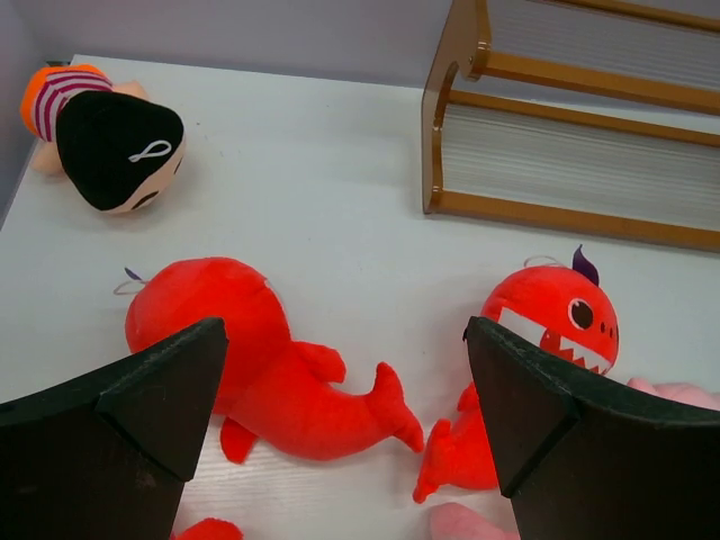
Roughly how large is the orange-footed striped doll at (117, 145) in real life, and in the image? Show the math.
Physical size ≈ 15.0 cm
Edge pixels: (26, 88), (171, 179)
Size in the image = √((171 - 26)² + (179 - 88)²) = 171 px
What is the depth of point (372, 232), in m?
0.46
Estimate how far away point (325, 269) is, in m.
0.43
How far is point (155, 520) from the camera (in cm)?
10.0
